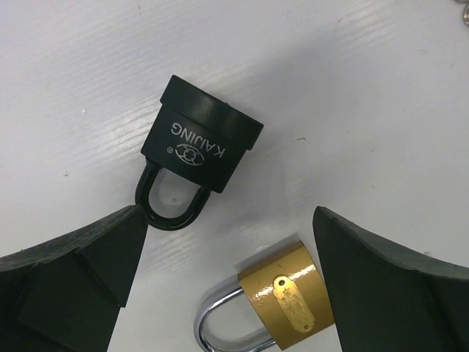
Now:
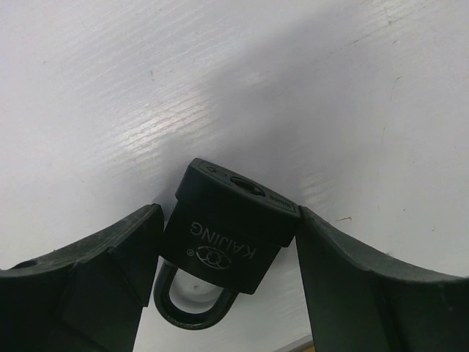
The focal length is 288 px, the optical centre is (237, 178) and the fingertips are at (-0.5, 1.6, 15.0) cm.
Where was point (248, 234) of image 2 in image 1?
[218, 133]
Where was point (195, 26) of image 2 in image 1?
out of view
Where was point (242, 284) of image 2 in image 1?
[213, 181]
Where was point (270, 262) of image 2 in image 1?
[237, 163]
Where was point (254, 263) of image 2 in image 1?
[223, 162]
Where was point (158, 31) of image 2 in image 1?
out of view
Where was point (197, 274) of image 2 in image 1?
[175, 171]
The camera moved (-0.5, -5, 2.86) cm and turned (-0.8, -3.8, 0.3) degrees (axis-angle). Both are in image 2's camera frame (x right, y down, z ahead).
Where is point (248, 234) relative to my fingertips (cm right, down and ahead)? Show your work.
Match in image 1: (218, 133)
Lens distortion: small
Without the rotation = (218, 133) rotated by (0.8, 3.8, -0.3) degrees = (237, 129)
Parallax in y = 129 - 234 = -105 px
Pixels from centre = 129 - 178 = -49 px
Depth = (focal length × move down - pixels from centre × move ahead) / parallax = (288 × (-5) - (-49) × 2.86) / (-105) = (-1440 - (-140.14)) / (-105) = -1299.86 / (-105) = 12.4 cm
Right of the camera = (x - centre x) × depth / focal length = (248 - 237) × 12.4 / 288 = 0.5 cm
Down from the camera = (y - centre y) × depth / focal length = (234 - 178) × 12.4 / 288 = 2.4 cm
Offset = (right, down, depth) - fingertips = (0.5, 2.4, 12.4) - (-0.5, 1.6, 15.0) = (1.0, 0.8, -2.6) cm
Is that point where the fingertips would close? maybe
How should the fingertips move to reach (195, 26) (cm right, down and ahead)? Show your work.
Match in image 1: out of view, so can't triangulate
Depth by eye ≈ 13.1 cm
Right of the camera = (x - centre x) × depth / focal length = (195 - 237) × 13.1 / 288 = -1.9 cm
Down from the camera = (y - centre y) × depth / focal length = (26 - 178) × 13.1 / 288 = -6.9 cm
Offset = (right, down, depth) - fingertips = (-1.9, -6.9, 13.1) - (-0.5, 1.6, 15.0) = (-1.4, -8.5, -1.9) cm
Is that point where the fingertips would close? no
